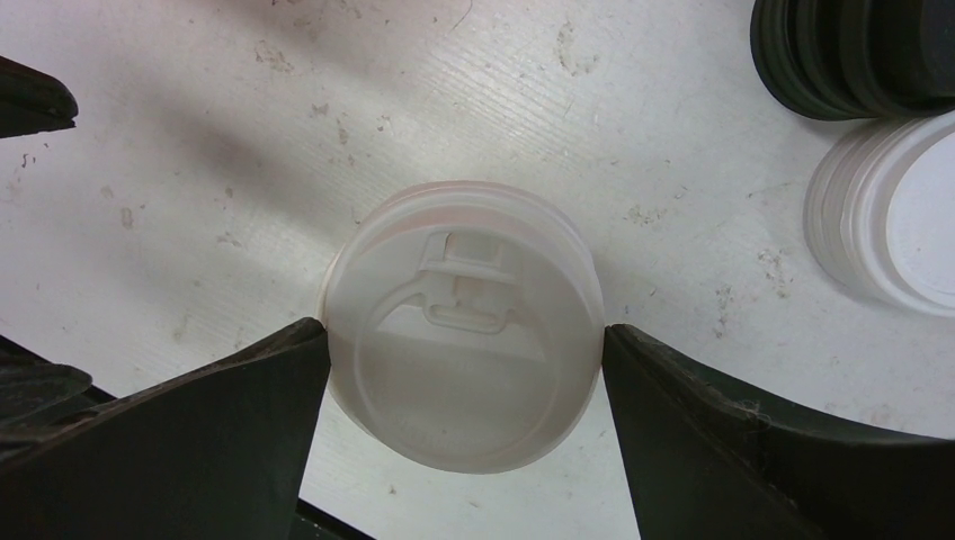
From the fingertips, the distance to the white lid at (462, 309) comes to 2 cm.
